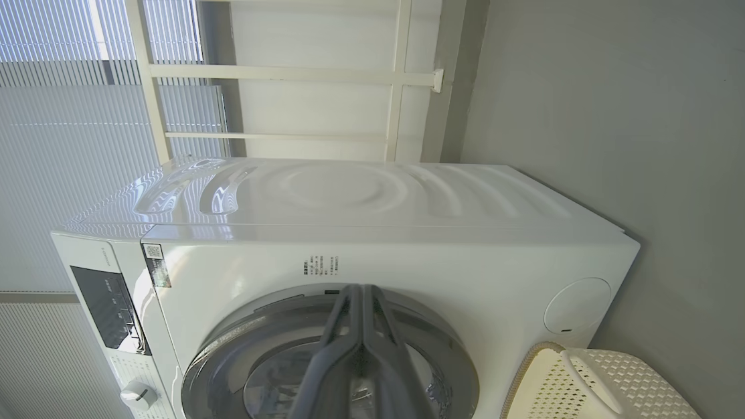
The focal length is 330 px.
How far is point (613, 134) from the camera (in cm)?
52.8
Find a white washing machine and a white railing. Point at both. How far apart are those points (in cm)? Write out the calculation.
White washing machine: at (213, 258), depth ≈ 41.7 cm
White railing: at (395, 77), depth ≈ 109.7 cm
Difference in the image plane ≈ 65.9 cm
Depth difference = 109.7 − 41.7 = 68.0 cm
Total distance = √(difference in the image plane² + depth difference²) = √(65.9² + 68.0²) = 94.7 cm
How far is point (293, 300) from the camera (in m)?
0.431
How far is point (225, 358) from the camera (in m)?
0.444
